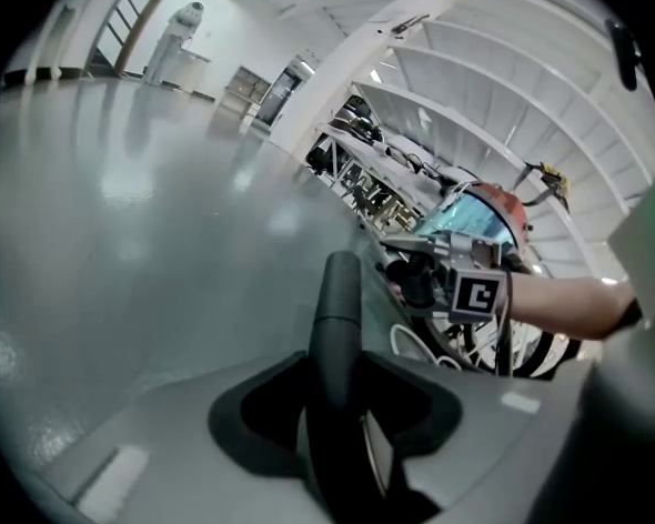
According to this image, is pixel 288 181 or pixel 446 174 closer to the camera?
pixel 288 181

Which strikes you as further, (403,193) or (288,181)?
(403,193)

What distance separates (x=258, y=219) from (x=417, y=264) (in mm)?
265

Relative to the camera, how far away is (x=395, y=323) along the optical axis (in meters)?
0.286

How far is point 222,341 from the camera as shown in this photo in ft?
0.363

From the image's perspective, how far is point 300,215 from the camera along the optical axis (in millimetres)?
373

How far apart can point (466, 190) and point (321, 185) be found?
0.655 m

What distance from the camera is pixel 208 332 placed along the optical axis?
0.108 metres

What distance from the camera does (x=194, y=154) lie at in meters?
0.288

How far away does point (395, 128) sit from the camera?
1.200 meters

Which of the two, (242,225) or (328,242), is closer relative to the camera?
(242,225)

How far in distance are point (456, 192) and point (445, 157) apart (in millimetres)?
996

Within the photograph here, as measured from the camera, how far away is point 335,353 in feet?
0.299

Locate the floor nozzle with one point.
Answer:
[338, 302]

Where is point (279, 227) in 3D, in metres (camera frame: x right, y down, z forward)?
(-0.084, -0.061, 0.283)

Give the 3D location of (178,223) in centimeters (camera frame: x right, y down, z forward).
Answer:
(-17.2, -4.6, 15.5)

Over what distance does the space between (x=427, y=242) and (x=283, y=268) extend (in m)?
0.208

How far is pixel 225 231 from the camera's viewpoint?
19.6 centimetres
